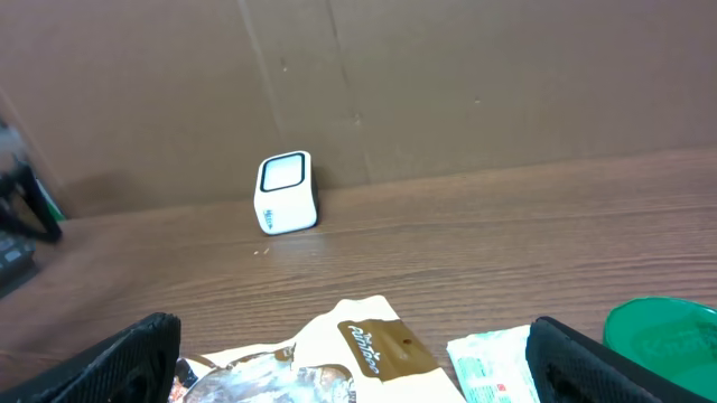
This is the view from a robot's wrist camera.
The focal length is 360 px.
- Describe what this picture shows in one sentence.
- A small white device with a square screen-like face stands on a wood-grain surface in front of a brown panel, with a cream and brown wrapper, a small white and teal packet and a green plastic item near the dark gripper fingers.
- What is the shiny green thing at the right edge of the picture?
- A green plastic bowl or lid
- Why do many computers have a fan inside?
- A fan moves air over the hot parts to keep them from overheating.
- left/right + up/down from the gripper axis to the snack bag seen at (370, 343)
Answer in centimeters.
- Jog 1.1 centimeters right and 15.9 centimeters down.
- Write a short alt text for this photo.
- Gripper view of packets and a small white device on a wooden tabletop
